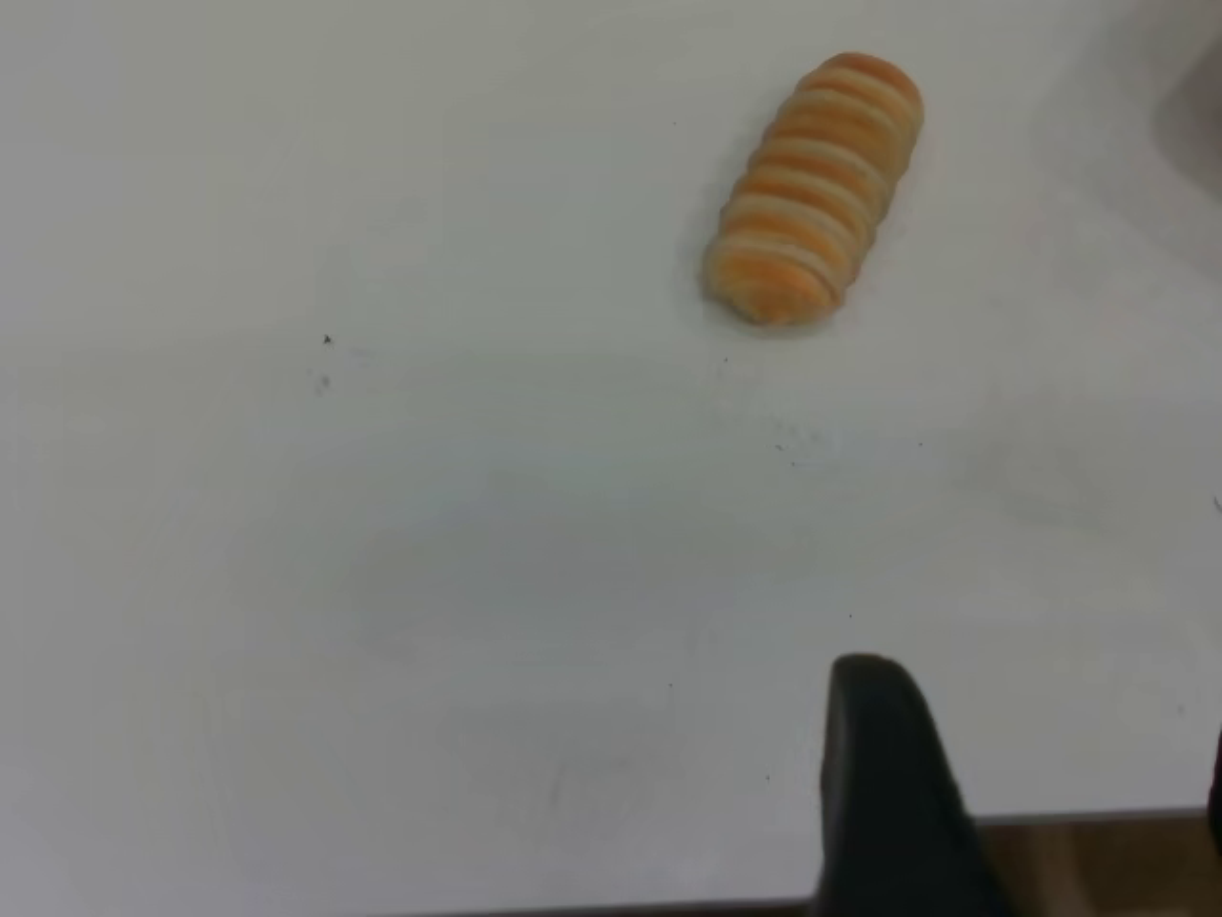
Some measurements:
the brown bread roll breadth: 0.062 metres
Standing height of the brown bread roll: 0.041 metres
